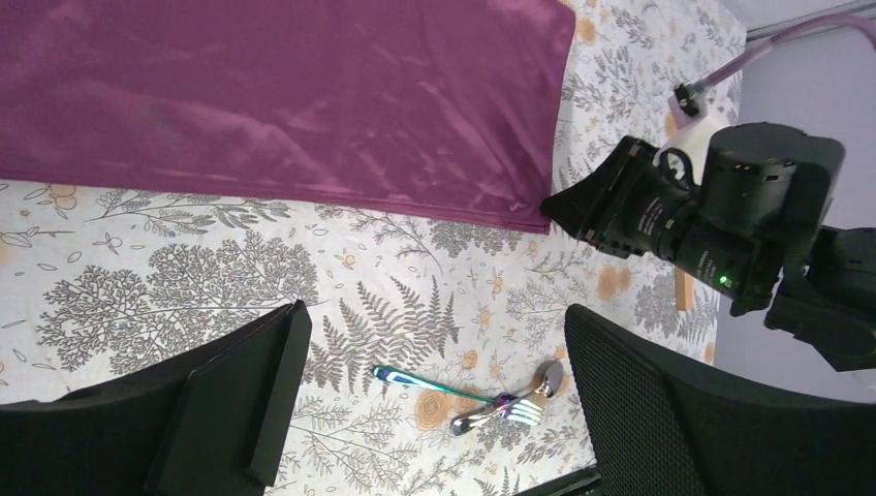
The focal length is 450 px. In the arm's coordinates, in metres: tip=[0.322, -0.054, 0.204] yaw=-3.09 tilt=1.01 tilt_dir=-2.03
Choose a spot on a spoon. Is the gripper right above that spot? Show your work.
Spoon: at (469, 421)
Where the gripper would land: (261, 270)
Offset right in the image ~ 0.189 m
Offset up in the image ~ -0.154 m
Image right, in the arm's axes = (cos(yaw), sin(yaw)) = (cos(-3.09), sin(-3.09)) = (-0.999, -0.052)
Image up, in the arm's axes = (-sin(yaw), cos(yaw)) = (0.052, -0.999)
Move = offset right * image right + offset up * image up = 0.189 * (-0.999, -0.052) + (-0.154) * (0.052, -0.999) = (-0.197, 0.144) m
Target = tip + move = (0.322, -0.054) + (-0.197, 0.144) = (0.125, 0.090) m
Distance to move = sqrt((-0.197)**2 + 0.144**2) = 0.244 m
Lined up (within 0.02 m)? 0.244 >= 0.02, so no
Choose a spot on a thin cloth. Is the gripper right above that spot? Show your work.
Thin cloth: at (375, 103)
Where the gripper would land: (261, 270)
Offset right in the image ~ 0.087 m
Offset up in the image ~ 0.126 m
Image right, in the arm's axes = (cos(yaw), sin(yaw)) = (cos(-3.09), sin(-3.09)) = (-0.999, -0.052)
Image up, in the arm's axes = (-sin(yaw), cos(yaw)) = (0.052, -0.999)
Move = offset right * image right + offset up * image up = 0.087 * (-0.999, -0.052) + 0.126 * (0.052, -0.999) = (-0.080, -0.130) m
Target = tip + move = (0.322, -0.054) + (-0.080, -0.130) = (0.242, -0.184) m
Distance to move = sqrt((-0.080)**2 + (-0.130)**2) = 0.153 m
Lined up (within 0.02 m)? 0.153 >= 0.02, so no
